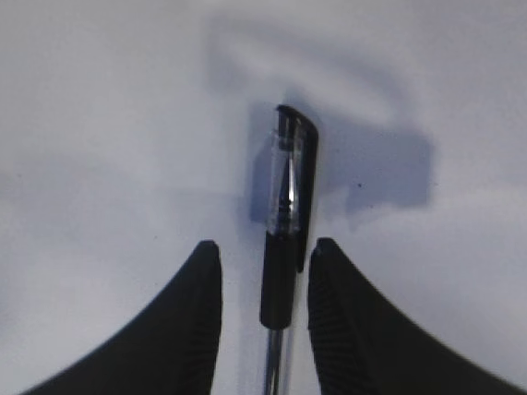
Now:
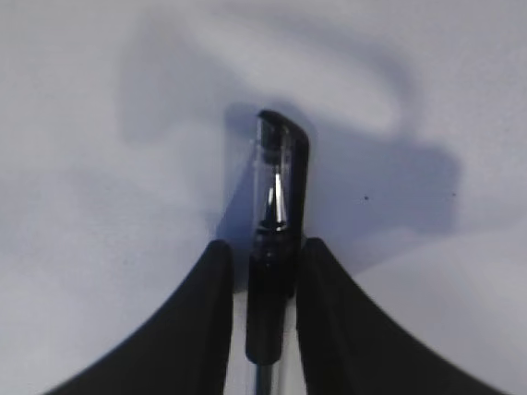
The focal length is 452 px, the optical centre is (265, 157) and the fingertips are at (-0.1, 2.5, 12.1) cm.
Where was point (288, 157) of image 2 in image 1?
[300, 145]
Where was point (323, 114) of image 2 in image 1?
[329, 109]
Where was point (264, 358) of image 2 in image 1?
[275, 323]
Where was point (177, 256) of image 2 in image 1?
[200, 231]
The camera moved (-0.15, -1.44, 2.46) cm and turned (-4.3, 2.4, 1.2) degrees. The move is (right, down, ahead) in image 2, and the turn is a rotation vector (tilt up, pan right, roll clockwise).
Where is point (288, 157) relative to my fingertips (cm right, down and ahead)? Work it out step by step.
Match in image 1: (300, 145)
Lens distortion: small
Without the rotation = (300, 145) rotated by (4.3, -2.4, -1.2) degrees = (281, 110)
Parallax in y = 110 - 157 = -47 px
Pixels from centre = 110 - 157 = -47 px
Depth = (focal length · move down - pixels from centre · move ahead) / parallax = (452 · (-1.44) - (-47) · 2.46) / (-47) = (-650.88 - (-115.62)) / (-47) = -535.26 / (-47) = 11.4 cm
Right of the camera = (x - centre x) · depth / focal length = (288 - 265) · 11.4 / 452 = 0.6 cm
Down from the camera = (y - centre y) · depth / focal length = (157 - 157) · 11.4 / 452 = 0.0 cm
Offset = (right, down, depth) - fingertips = (0.6, 0.0, 11.4) - (-0.1, 2.5, 12.1) = (0.7, -2.5, -0.7) cm
Between the fingers? no
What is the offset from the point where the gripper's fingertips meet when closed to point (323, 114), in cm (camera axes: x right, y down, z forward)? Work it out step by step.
Match in image 1: (329, 109)
Lens distortion: small
Without the rotation = (329, 109) rotated by (4.3, -2.4, -1.2) degrees = (309, 74)
Parallax in y = 74 - 114 = -40 px
Pixels from centre = 74 - 157 = -83 px
Depth = (focal length · move down - pixels from centre · move ahead) / parallax = (452 · (-1.44) - (-83) · 2.46) / (-40) = (-650.88 - (-204.18)) / (-40) = -446.7 / (-40) = 11.2 cm
Right of the camera = (x - centre x) · depth / focal length = (323 - 265) · 11.2 / 452 = 1.4 cm
Down from the camera = (y - centre y) · depth / focal length = (114 - 157) · 11.2 / 452 = -1.1 cm
Offset = (right, down, depth) - fingertips = (1.4, -1.1, 11.2) - (-0.1, 2.5, 12.1) = (1.5, -3.6, -0.9) cm
Between the fingers? no
